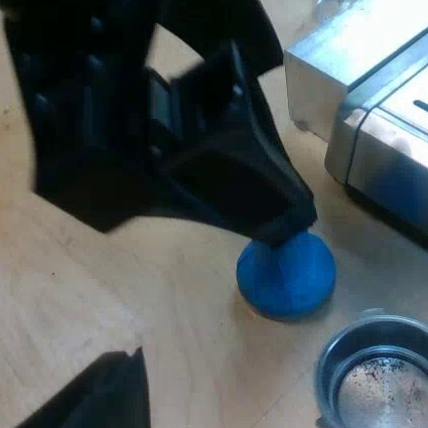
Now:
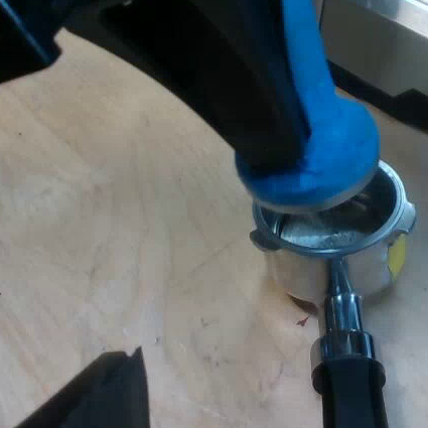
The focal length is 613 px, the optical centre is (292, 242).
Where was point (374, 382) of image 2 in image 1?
out of view
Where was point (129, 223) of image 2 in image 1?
[175, 377]
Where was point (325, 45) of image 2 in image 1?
[356, 177]
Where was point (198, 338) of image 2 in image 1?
out of view
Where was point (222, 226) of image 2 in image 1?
[269, 379]
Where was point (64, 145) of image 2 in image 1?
[100, 286]
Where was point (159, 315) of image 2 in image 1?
out of view
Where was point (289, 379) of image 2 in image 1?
out of view
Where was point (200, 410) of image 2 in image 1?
out of view
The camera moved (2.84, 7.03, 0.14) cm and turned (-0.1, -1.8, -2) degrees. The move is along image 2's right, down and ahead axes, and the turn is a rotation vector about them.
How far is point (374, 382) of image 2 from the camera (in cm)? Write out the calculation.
Match in image 1: out of view, so can't triangulate
Estimated depth ≈ 20.7 cm
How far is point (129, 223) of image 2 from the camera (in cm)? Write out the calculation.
Match in image 1: (175, 377)
Lens distortion: small
Without the rotation = (175, 377) rotated by (0.1, 1.8, 2) degrees = (190, 371)
Parallax in y = 371 - 223 = 148 px
Pixels from centre = 371 - 242 = 129 px
Depth = (focal length × move down - pixels from centre × move ahead) / parallax = (613 × 7.03 - 129 × 0.14) / 148 = (4309.39 - 18.06) / 148 = 4291.33 / 148 = 29.0 cm
